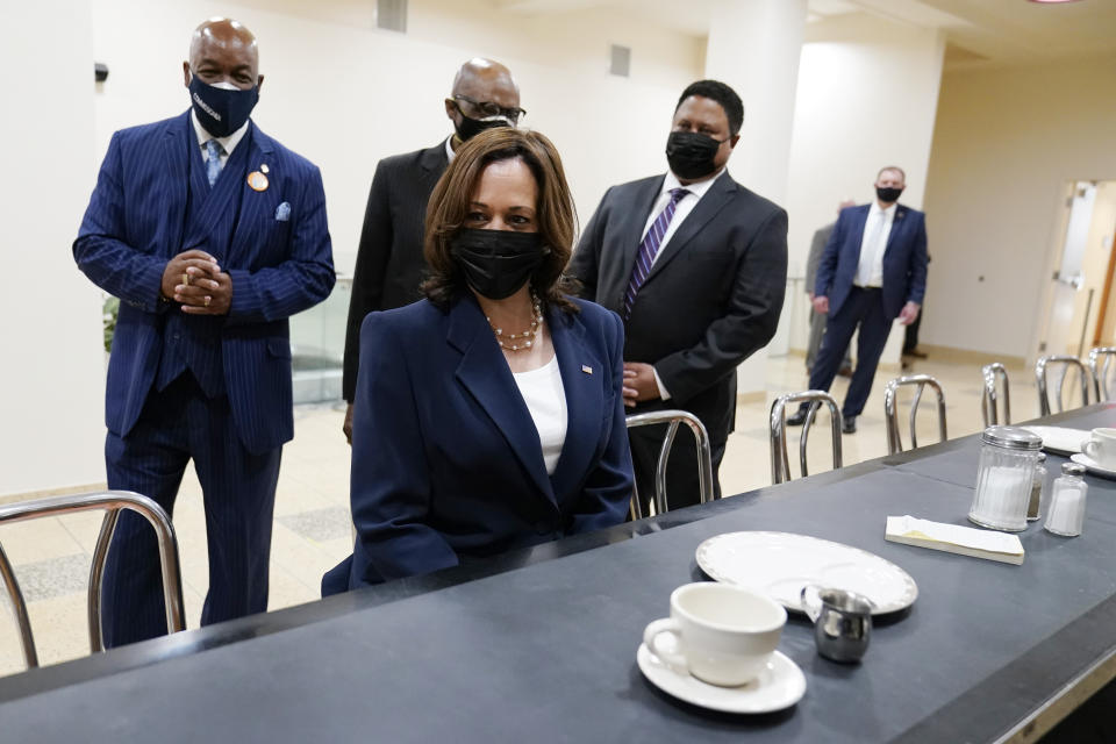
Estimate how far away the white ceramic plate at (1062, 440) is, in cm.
217.8
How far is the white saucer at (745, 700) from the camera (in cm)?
89.1
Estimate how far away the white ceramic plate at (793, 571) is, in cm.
123.8
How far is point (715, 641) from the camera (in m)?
0.900
